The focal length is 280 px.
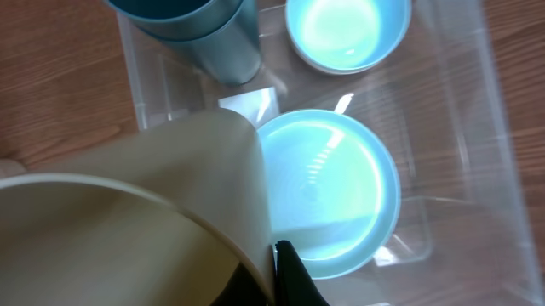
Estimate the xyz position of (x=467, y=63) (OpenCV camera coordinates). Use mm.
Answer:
(234, -110, 330)

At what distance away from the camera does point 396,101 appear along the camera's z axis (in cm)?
33.7

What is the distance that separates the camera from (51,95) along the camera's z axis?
1.213 feet

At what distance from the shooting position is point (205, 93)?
1.162ft

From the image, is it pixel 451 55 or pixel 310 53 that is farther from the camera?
pixel 451 55

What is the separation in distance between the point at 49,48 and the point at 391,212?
486 mm

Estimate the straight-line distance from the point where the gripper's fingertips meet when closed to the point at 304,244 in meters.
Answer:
0.240

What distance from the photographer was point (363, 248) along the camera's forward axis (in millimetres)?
310

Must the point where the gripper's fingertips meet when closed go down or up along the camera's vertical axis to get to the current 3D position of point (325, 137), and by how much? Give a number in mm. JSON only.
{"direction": "up", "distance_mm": 53}

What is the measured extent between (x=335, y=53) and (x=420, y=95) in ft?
0.388

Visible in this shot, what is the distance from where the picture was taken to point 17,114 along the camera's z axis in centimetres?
37.3

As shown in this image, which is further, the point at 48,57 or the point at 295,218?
the point at 48,57

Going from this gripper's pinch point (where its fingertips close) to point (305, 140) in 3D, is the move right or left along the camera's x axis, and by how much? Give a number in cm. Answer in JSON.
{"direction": "right", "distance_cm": 3.8}

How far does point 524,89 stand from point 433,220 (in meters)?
0.189

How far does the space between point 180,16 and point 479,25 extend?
1.173ft

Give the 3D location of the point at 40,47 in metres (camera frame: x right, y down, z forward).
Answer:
(-0.317, -0.145, 0.371)

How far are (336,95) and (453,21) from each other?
0.545ft

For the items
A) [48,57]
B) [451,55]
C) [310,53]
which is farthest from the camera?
[48,57]

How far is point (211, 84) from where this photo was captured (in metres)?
0.354

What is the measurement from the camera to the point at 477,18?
0.330 m

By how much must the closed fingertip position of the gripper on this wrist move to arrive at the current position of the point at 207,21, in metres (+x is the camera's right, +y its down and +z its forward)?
(-0.038, -0.112, 0.067)

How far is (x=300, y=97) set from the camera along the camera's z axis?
34.4cm

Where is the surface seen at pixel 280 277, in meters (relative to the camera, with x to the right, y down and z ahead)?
(0.002, 0.032, 0.070)

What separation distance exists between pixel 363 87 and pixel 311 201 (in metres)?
0.153

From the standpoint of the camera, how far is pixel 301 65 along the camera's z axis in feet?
1.129

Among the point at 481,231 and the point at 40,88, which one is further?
the point at 40,88

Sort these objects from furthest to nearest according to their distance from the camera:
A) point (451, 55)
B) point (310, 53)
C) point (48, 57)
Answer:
point (48, 57) > point (451, 55) > point (310, 53)
